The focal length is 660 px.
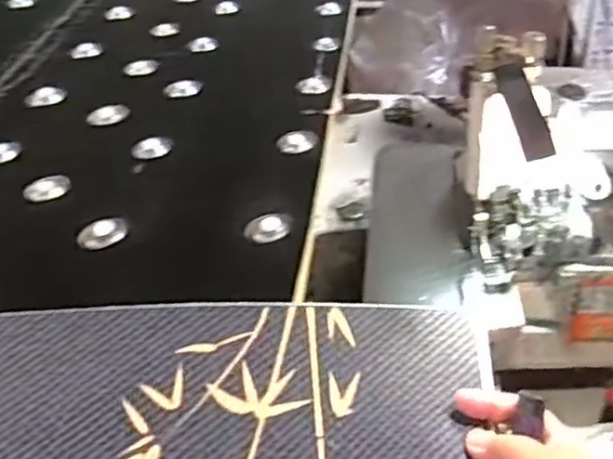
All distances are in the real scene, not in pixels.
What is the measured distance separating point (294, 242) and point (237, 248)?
1.67 inches

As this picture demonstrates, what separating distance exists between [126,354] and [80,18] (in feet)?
1.769

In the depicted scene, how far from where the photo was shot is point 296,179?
1.895 ft

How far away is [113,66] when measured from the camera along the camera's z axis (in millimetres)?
757

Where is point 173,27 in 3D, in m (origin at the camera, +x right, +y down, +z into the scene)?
(-0.151, -0.242, 0.808)

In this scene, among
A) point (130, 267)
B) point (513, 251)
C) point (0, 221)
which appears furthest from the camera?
point (0, 221)

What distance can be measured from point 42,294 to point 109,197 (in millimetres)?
109

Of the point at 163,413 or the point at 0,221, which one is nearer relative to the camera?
the point at 163,413

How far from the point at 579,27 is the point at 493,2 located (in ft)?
0.795

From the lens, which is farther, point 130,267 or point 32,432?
point 130,267

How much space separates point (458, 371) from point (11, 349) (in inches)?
10.66

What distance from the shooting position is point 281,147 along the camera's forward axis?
0.614 m

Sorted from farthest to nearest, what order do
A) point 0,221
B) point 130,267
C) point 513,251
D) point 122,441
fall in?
1. point 0,221
2. point 130,267
3. point 513,251
4. point 122,441

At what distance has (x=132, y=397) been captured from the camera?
1.431 ft

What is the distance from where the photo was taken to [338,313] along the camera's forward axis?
0.456m

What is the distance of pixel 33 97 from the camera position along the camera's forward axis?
28.04 inches

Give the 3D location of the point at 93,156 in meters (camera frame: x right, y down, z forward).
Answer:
(-0.182, -0.070, 0.647)

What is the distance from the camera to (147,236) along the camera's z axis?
0.563 metres

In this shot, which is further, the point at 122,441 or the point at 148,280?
the point at 148,280

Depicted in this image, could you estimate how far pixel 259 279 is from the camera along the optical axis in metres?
0.502

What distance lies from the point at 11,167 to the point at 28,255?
0.123m

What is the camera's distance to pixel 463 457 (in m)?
0.394

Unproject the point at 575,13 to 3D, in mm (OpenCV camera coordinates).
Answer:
(651, -525, 1456)
